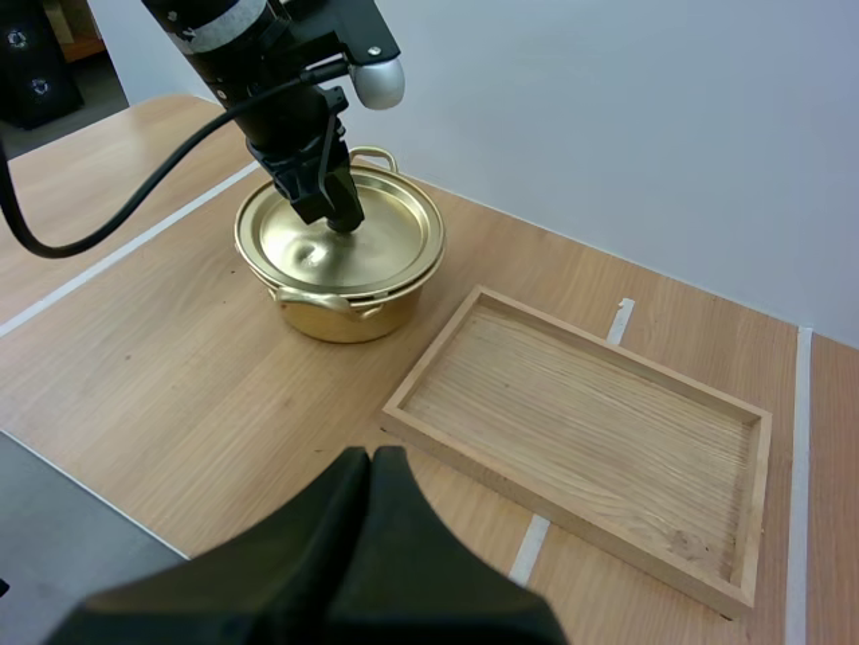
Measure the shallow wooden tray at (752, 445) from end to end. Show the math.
True span ≈ 25.9 cm
Endpoints: (431, 344), (761, 522)
Apparent span = √((761 − 431)² + (522 − 344)²) = 375 px
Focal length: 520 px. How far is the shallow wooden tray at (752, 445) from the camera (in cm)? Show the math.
Depth = focal length × true span / apparent span = 520 × 25.9 / 375 = 35.9 cm
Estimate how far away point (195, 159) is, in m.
0.607
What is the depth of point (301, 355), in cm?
43.1
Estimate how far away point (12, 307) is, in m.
0.439
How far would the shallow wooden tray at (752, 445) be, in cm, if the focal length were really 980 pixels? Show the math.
Depth = focal length × true span / apparent span = 980 × 25.9 / 375 = 67.7 cm
